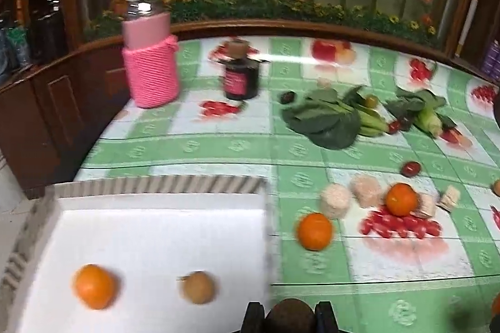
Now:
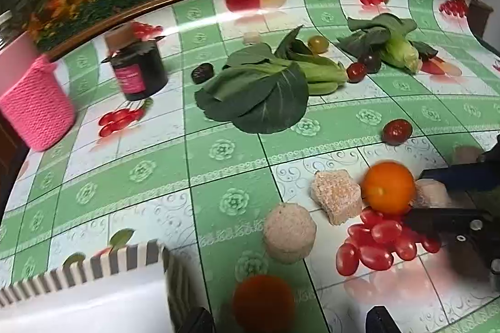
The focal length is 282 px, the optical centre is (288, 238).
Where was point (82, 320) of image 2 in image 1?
[175, 217]
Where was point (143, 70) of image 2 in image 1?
[247, 80]
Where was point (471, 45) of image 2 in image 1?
[490, 127]
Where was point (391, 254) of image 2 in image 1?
[392, 231]
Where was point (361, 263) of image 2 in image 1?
[374, 231]
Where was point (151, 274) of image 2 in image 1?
[250, 200]
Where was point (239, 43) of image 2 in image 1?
[314, 84]
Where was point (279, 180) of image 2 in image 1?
[332, 176]
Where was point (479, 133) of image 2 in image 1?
[470, 186]
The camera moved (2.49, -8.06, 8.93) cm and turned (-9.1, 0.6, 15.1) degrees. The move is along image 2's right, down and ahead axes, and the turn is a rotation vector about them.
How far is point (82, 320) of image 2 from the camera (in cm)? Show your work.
Same point in image 1: (175, 217)
Lens distortion: too large to triangulate
Depth ≈ 14.1 cm
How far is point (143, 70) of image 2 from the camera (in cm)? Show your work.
Same point in image 1: (247, 80)
Lens distortion: too large to triangulate
Depth ≈ 22.9 cm
